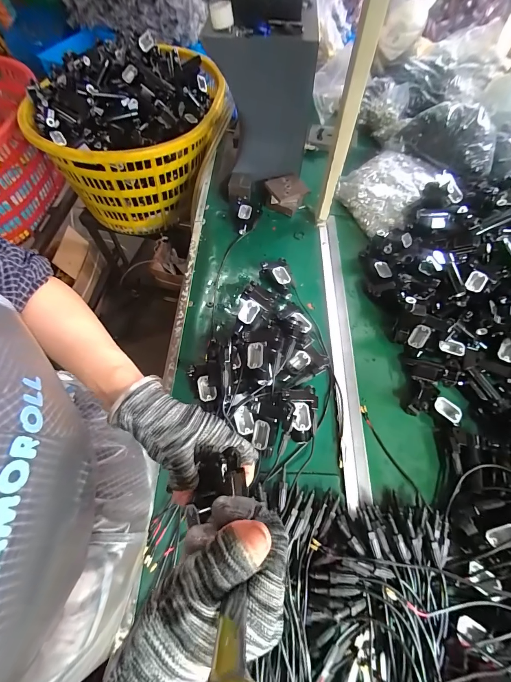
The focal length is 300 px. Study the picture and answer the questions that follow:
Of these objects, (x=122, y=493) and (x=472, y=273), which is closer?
(x=122, y=493)

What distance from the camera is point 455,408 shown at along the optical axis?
1.564ft

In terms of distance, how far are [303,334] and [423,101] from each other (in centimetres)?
83.3

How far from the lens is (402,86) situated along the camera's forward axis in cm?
78.6

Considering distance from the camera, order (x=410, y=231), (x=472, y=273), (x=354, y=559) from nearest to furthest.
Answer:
(x=354, y=559) < (x=472, y=273) < (x=410, y=231)

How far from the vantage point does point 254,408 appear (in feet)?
1.497

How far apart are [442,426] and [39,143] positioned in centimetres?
105.7

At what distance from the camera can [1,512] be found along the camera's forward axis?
18.0cm

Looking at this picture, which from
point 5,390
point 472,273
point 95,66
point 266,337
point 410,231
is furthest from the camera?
point 95,66

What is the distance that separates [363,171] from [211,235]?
1.328 ft

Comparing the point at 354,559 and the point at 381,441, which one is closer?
the point at 354,559

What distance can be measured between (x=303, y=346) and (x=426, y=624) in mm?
363

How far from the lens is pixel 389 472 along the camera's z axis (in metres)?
0.468

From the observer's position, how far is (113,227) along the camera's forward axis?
3.151ft

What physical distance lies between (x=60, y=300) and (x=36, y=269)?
1.45 inches

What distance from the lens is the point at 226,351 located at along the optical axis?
1.452ft

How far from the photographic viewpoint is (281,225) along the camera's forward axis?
0.707 meters

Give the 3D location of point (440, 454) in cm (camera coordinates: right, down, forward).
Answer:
(29.0, 17.6, 48.8)

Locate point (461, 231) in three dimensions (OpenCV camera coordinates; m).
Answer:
(0.388, -0.207, 0.564)

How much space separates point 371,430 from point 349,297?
0.846ft

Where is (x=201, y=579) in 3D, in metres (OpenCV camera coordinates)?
(-0.026, 0.117, 0.155)

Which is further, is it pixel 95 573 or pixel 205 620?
pixel 95 573

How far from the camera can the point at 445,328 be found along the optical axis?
0.515 m
